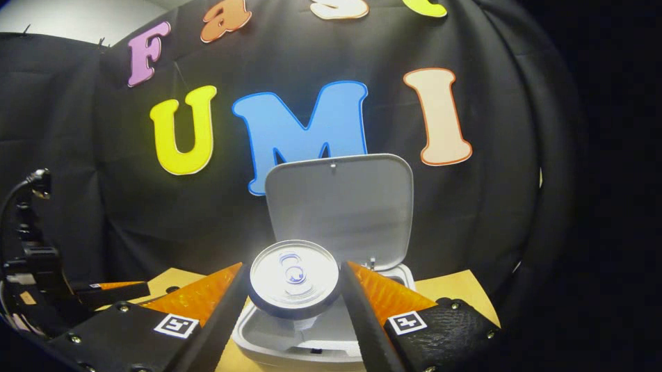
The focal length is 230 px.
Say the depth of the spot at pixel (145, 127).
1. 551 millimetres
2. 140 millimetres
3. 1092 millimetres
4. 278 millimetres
1.

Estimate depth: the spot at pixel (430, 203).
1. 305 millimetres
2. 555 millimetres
2.

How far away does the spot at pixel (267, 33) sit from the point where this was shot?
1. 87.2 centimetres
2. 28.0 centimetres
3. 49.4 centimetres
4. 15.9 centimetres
3.

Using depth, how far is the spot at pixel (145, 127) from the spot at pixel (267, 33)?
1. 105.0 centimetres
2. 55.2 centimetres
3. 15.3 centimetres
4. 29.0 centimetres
2.

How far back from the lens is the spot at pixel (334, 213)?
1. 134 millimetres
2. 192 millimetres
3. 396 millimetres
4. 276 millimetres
4.

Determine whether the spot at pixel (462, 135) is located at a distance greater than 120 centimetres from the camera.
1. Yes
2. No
2.

